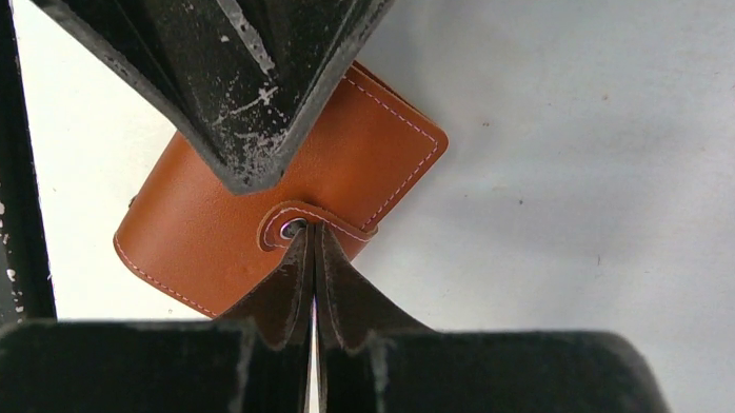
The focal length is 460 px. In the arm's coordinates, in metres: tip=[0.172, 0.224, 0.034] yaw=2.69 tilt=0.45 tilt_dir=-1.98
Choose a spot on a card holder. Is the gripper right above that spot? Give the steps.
Card holder: at (201, 242)
Going straight down, the gripper lands at: (315, 195)
Offset right in the picture ~ -0.038 m
Offset up in the picture ~ -0.005 m
Picture right, in the arm's axes = (cos(yaw), sin(yaw)) = (cos(2.69), sin(2.69)) = (-0.900, 0.436)
Picture up, in the arm's axes = (-sin(yaw), cos(yaw)) = (-0.436, -0.900)
Move = offset right * picture right + offset up * picture up = -0.038 * (-0.900, 0.436) + (-0.005) * (-0.436, -0.900) = (0.036, -0.012) m
Goal = tip + move = (0.172, 0.224) + (0.036, -0.012) = (0.208, 0.212) m
Length of the move = sqrt(0.036**2 + (-0.012)**2) = 0.038 m
Lined up (within 0.02 m)? 0.038 >= 0.02, so no
